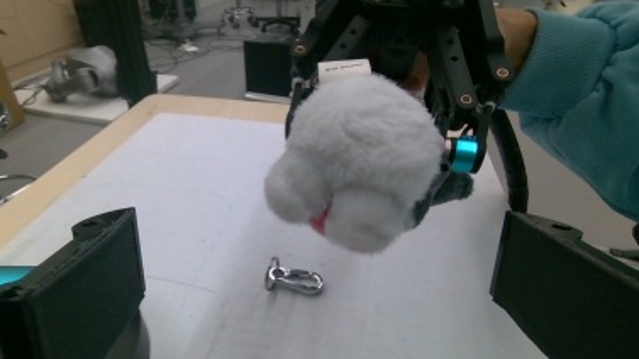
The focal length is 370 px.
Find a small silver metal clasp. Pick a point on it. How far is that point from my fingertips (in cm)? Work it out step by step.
Where the fingertips would meet: pixel (311, 227), depth ≈ 11.4 cm
Small silver metal clasp: pixel (294, 280), depth ≈ 32.6 cm
Forward = object depth − fingertip depth = 32.6 − 11.4 = 21.2 cm
Right of the fingertips ≈ 0.3 cm
Down from the fingertips ≈ 6.1 cm
Total distance = √(forward² + right² + down²) = √(21.2² + 0.3² + 6.1²) = 22.1 cm
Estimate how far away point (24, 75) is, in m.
2.530
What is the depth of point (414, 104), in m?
0.111
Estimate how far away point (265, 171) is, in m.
0.466
